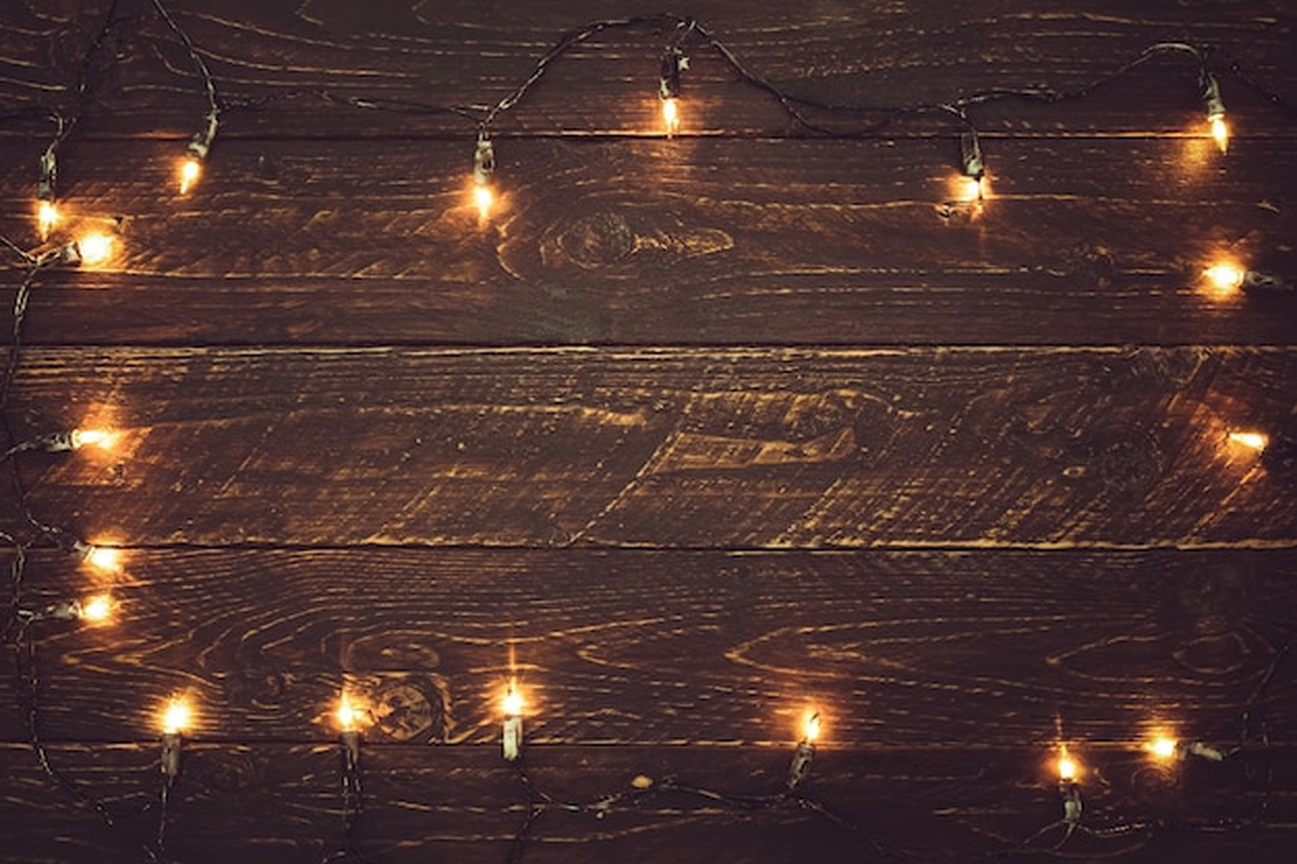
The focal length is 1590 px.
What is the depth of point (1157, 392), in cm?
81.4
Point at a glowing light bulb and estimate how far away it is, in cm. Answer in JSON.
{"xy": [672, 88], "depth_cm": 82.3}
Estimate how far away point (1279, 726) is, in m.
0.81
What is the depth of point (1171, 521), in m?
0.81
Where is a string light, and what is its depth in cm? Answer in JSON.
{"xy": [73, 612], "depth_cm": 80.3}
